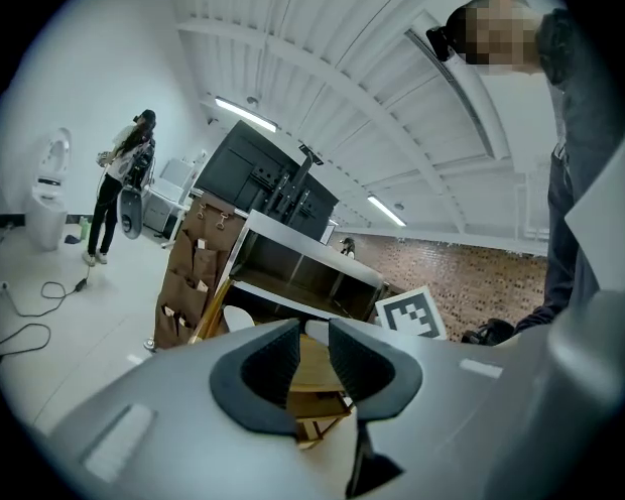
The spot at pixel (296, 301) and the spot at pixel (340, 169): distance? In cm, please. 317
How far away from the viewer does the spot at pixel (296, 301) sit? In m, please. 0.72
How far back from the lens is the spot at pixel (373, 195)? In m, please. 2.76
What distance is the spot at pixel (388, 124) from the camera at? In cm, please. 138
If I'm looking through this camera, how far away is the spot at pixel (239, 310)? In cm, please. 56
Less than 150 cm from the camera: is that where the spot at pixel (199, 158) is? nope
